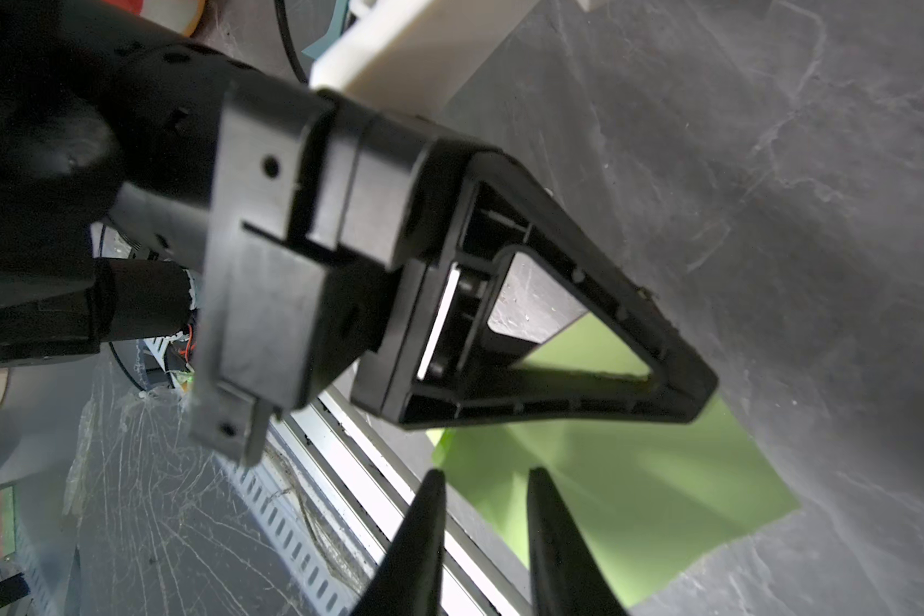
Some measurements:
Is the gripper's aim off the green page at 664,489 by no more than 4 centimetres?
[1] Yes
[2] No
[2] No
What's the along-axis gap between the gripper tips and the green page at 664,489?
0.3 inches.
